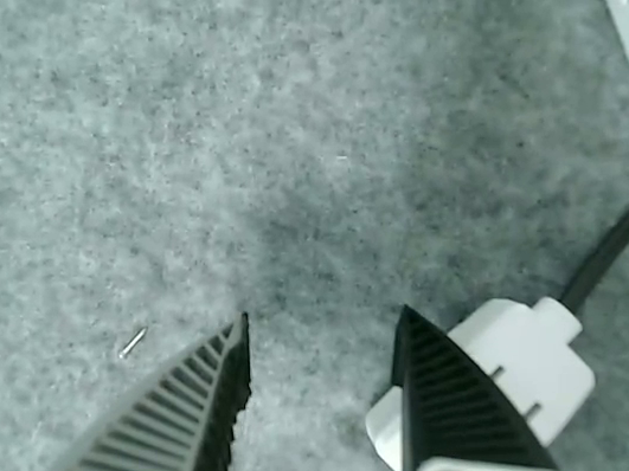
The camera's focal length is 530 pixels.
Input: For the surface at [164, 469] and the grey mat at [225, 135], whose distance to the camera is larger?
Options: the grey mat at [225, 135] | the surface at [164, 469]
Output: the grey mat at [225, 135]
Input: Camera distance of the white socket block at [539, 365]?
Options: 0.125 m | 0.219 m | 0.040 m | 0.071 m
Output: 0.125 m
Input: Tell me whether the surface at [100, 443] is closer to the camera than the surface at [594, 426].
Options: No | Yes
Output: Yes
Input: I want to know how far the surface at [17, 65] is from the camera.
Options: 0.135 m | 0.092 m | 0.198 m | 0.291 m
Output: 0.135 m
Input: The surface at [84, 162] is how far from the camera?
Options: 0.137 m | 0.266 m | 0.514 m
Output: 0.137 m
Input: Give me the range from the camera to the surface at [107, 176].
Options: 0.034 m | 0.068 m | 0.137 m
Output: 0.137 m
